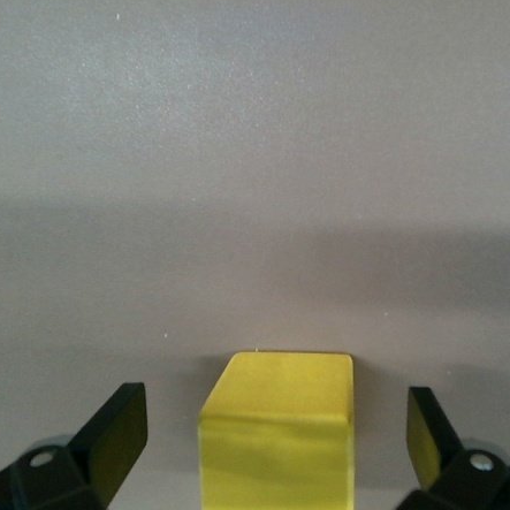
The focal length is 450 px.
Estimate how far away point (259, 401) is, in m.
0.15
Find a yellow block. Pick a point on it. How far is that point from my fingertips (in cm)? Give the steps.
Where the fingertips would meet: at (280, 397), depth ≈ 16.4 cm
Yellow block: at (275, 432), depth ≈ 13.7 cm
Ahead = object depth − fingertip depth = 13.7 − 16.4 = -2.7 cm
Right of the fingertips ≈ 0.0 cm
Down from the fingertips ≈ 0.1 cm
Straight-line distance = √(ahead² + right² + down²) = √((-2.7)² + 0.0² + 0.1²) = 2.7 cm
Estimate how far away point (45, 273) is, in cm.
18.7
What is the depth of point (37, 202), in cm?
18.3
